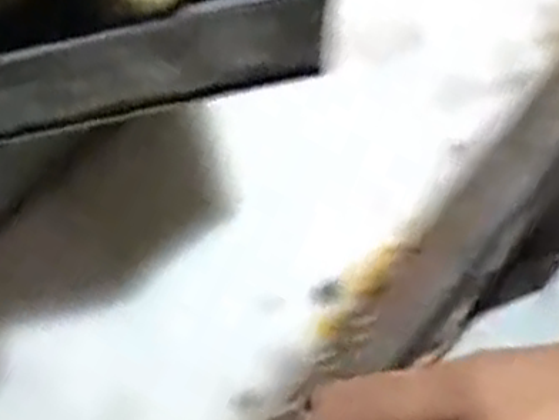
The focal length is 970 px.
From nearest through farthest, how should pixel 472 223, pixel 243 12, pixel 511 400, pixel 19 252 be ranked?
1. pixel 511 400
2. pixel 243 12
3. pixel 19 252
4. pixel 472 223

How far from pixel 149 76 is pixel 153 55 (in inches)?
0.51

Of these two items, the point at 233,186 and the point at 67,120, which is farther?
the point at 233,186

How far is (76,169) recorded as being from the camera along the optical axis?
471 mm

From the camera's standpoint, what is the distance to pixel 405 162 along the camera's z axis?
51.1 cm

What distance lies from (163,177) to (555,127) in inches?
8.24

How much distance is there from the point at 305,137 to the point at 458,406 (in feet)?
0.869

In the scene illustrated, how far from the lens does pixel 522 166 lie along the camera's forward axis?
52.0 cm

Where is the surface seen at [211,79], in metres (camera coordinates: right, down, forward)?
(-0.029, -0.056, 0.424)

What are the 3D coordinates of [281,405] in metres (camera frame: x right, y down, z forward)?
(0.001, 0.089, 0.435)

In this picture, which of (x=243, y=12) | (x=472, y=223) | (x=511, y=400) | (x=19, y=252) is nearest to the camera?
(x=511, y=400)

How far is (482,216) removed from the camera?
51.5 cm

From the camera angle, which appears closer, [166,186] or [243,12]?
[243,12]

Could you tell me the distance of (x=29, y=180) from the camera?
1.520 feet

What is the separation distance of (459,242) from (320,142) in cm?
9.0

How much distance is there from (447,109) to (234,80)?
0.426 ft

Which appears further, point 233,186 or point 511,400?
point 233,186

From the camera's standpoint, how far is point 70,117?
423mm

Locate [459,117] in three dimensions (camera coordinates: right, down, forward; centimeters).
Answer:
(9.2, -4.6, 50.7)

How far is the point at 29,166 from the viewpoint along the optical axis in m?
0.463

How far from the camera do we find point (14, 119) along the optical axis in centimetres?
41.3

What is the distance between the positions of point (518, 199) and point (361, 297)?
115 mm

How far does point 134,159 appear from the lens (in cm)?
47.6
